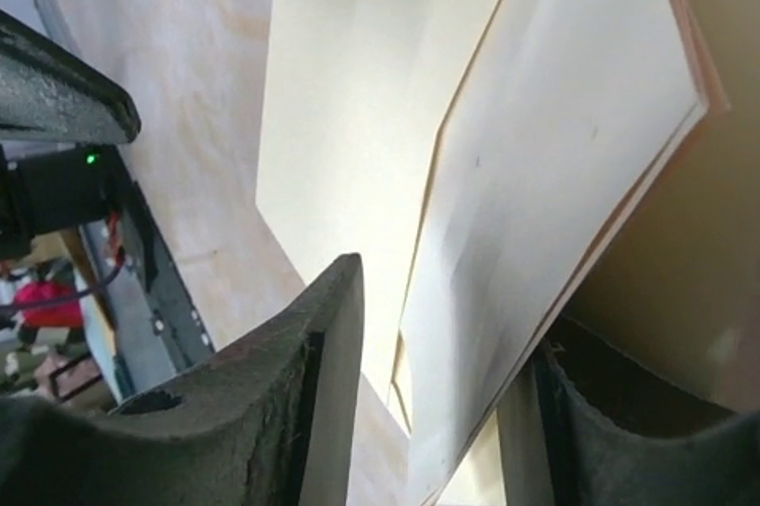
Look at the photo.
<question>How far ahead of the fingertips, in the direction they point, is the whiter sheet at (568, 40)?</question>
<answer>~0.006 m</answer>
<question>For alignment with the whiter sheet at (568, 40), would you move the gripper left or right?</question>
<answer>right</answer>
